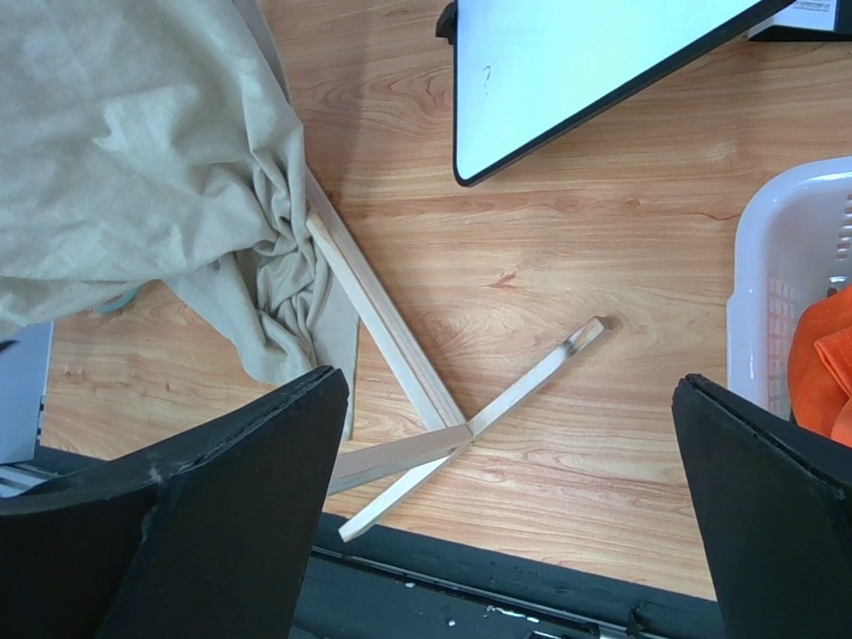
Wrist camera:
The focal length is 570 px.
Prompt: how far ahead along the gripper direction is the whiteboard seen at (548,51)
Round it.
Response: 25 cm ahead.

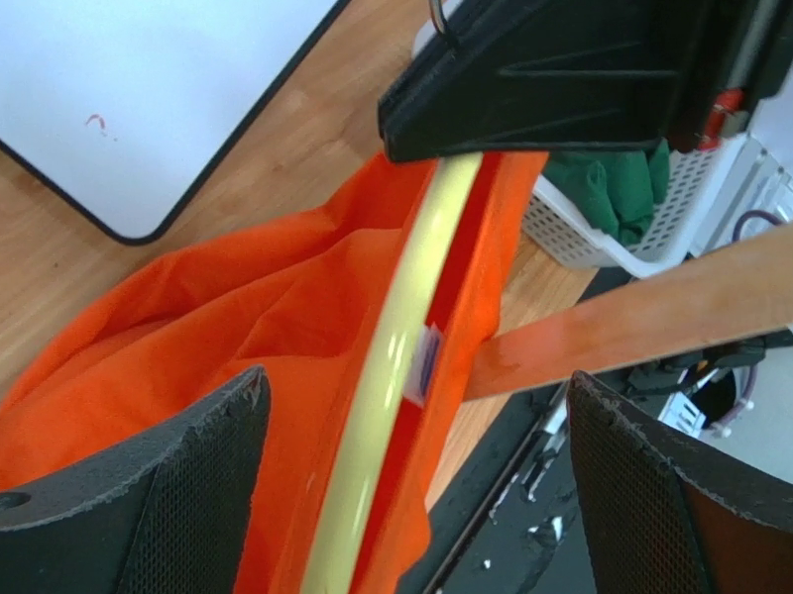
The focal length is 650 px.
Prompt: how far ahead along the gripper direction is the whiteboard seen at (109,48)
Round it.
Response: 29 cm ahead.

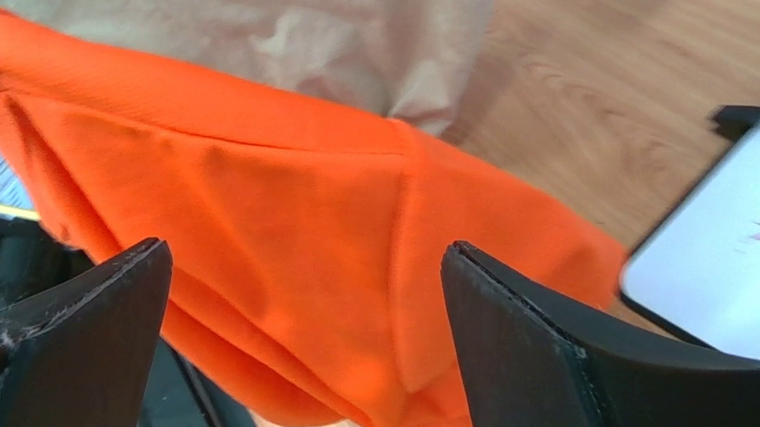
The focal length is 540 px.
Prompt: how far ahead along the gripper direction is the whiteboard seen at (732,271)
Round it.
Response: 7 cm ahead.

